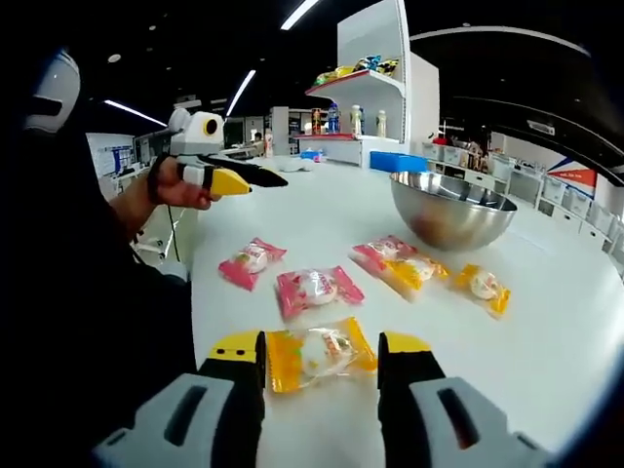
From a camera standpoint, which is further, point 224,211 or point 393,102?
point 393,102

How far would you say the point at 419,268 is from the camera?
19.3 centimetres

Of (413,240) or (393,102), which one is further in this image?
(393,102)

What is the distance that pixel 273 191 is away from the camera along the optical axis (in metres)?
0.53

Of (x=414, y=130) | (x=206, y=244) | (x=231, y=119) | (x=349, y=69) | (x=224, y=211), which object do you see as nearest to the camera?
(x=206, y=244)

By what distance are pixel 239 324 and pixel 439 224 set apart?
0.22 meters

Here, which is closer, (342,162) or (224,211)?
(224,211)

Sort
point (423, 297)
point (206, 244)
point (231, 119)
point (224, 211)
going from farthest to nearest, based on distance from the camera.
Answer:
point (231, 119) → point (224, 211) → point (206, 244) → point (423, 297)

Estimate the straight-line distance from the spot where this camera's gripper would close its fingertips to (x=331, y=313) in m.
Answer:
0.04

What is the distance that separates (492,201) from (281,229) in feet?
1.16

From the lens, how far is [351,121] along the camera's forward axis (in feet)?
3.26

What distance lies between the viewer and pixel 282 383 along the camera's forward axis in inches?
3.76

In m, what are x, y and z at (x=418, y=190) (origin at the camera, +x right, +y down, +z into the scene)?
(0.106, -0.048, 0.202)

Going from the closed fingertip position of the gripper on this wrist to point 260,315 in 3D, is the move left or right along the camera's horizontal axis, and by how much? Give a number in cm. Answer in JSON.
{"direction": "left", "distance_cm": 6.3}

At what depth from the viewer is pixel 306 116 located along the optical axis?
250.66 inches

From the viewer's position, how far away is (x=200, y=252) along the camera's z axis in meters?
0.25

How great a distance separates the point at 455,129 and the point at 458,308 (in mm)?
6808

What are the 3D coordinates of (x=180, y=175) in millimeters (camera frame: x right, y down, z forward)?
(-183, -77, 216)

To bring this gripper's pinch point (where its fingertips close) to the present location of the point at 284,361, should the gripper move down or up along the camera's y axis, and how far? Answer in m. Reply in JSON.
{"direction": "down", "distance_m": 0.024}

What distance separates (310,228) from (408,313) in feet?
0.66

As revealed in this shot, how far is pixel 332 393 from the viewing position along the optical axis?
10.1 centimetres

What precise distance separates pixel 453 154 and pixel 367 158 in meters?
1.87

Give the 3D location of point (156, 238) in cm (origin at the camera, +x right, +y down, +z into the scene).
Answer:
(-177.6, 3.8, 169.8)

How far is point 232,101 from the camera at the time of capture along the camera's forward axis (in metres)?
4.89

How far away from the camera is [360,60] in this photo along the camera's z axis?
32.28 inches

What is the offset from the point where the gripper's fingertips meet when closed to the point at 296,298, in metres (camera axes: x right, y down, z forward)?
(-0.031, -0.002, 0.037)

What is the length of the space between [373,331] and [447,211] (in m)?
0.14
